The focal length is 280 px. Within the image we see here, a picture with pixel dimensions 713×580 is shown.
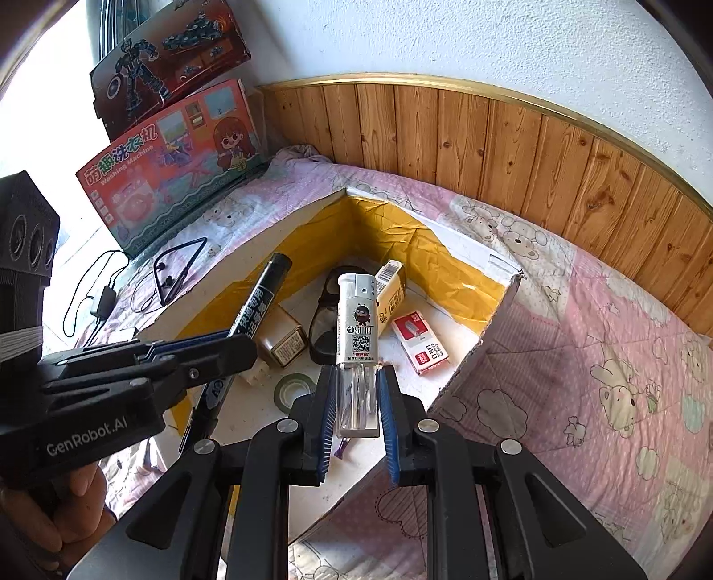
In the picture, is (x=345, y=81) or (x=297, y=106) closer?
(x=345, y=81)

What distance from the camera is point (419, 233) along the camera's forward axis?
27.3 centimetres

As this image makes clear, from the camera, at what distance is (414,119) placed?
42.9 cm

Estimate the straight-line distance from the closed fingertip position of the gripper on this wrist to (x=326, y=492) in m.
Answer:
0.17

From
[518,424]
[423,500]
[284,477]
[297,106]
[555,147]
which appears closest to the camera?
[284,477]

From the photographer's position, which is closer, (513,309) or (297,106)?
(513,309)

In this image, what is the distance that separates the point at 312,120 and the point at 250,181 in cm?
22.3

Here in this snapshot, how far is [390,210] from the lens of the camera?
28.3 centimetres

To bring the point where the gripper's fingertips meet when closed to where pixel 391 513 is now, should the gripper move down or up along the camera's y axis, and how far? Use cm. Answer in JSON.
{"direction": "down", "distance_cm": 15.7}

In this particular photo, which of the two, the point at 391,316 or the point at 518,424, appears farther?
the point at 391,316

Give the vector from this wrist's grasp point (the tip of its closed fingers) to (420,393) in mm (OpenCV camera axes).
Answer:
(65, 58, 140)

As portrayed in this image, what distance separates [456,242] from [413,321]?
10.5 centimetres

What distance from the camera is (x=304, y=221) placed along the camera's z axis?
0.994ft

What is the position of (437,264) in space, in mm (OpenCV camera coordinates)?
(88, -40, 284)

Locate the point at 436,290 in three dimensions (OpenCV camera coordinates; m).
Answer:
(0.093, -0.014, 0.310)

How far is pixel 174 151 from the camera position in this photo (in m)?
0.49

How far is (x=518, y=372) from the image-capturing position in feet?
0.87

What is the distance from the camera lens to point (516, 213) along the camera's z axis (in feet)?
1.42

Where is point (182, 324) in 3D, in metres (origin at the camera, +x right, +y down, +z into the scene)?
(-0.179, 0.022, 0.243)

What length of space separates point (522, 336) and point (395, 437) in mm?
288

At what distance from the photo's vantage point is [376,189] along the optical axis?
0.51 metres

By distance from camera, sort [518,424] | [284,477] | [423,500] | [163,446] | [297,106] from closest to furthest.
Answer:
[284,477]
[163,446]
[423,500]
[518,424]
[297,106]

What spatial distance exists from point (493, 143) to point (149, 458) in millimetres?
684

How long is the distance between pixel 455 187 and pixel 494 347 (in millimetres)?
345

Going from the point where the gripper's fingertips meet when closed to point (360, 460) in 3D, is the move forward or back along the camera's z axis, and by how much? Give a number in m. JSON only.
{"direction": "forward", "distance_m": 0.104}

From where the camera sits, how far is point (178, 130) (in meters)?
0.47

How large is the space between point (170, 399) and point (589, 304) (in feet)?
1.56
